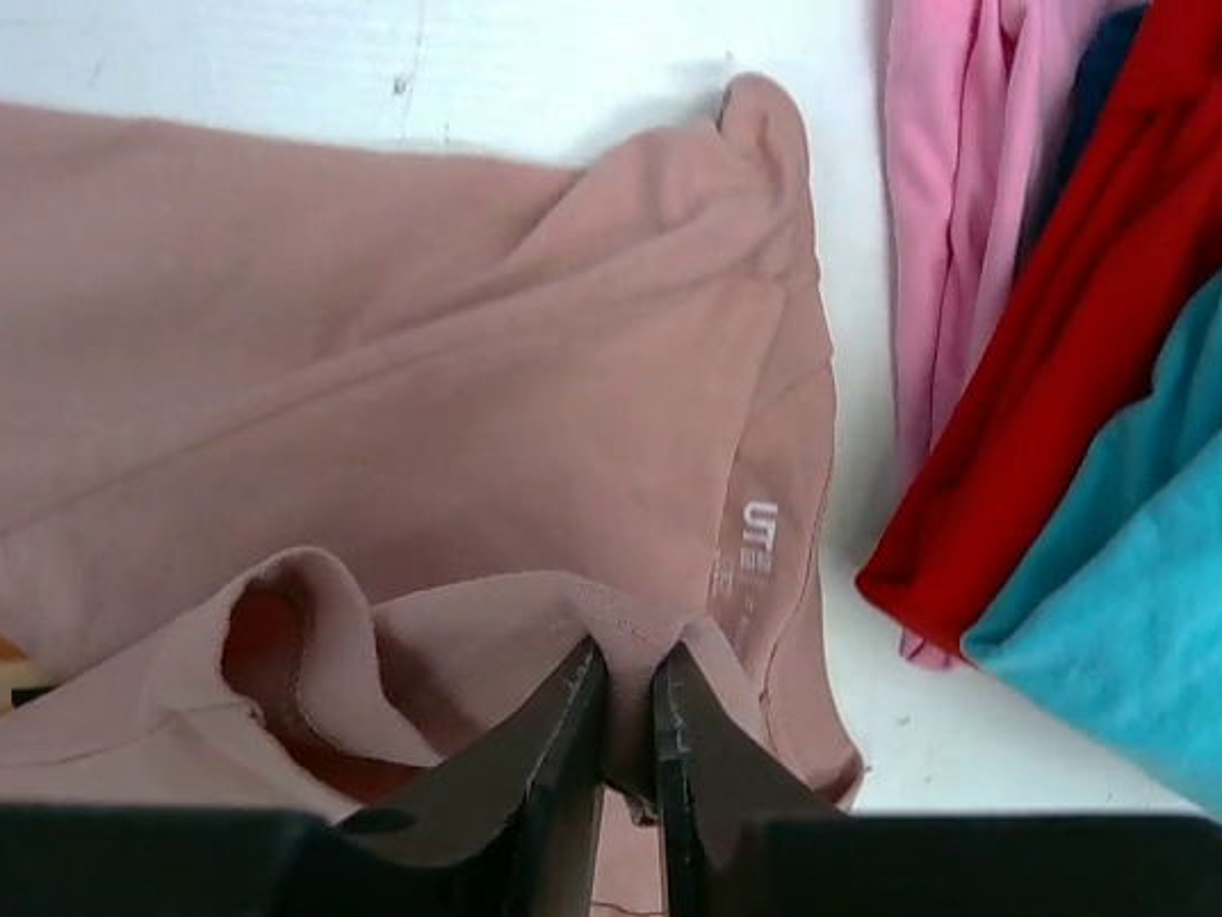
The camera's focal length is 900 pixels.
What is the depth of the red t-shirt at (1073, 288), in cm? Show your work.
True span ≈ 4.2 cm
Edges: (1024, 263), (1166, 336)
Span in pixels = √((1166 − 1024)² + (336 − 263)²) = 160 px
Depth = focal length × true span ÷ span in pixels = 900 × 4.2 ÷ 160 = 23.6 cm
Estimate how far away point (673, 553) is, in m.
0.26
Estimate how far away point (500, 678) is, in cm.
15.5
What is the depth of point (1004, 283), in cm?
25.8
